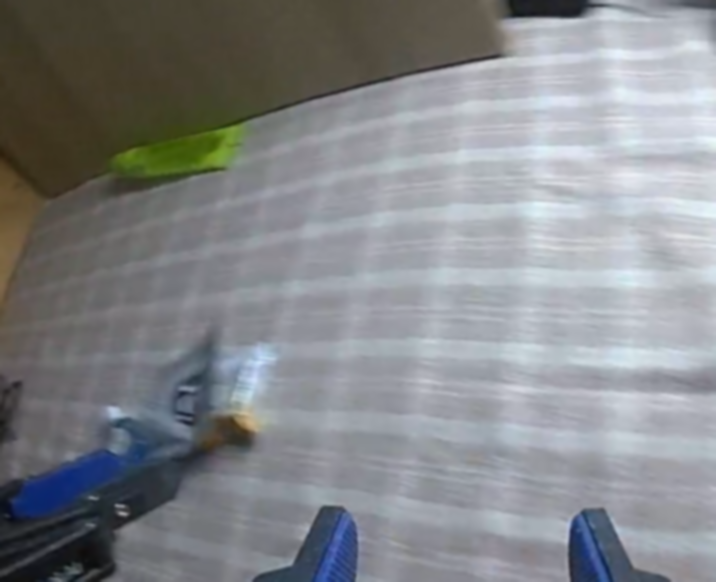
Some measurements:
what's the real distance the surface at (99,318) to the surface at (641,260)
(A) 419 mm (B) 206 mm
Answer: A
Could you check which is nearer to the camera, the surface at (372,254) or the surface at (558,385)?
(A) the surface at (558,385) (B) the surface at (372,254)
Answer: A
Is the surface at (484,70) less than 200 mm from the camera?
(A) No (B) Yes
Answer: A
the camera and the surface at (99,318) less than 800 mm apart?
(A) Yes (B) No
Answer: A
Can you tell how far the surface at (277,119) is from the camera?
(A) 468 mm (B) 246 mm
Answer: A
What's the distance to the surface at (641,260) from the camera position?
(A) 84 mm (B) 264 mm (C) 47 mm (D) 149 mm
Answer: B
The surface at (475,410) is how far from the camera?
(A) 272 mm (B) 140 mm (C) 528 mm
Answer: A
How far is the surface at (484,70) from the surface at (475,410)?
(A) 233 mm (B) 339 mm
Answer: A
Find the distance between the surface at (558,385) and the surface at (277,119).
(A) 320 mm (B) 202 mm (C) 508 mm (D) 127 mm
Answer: A
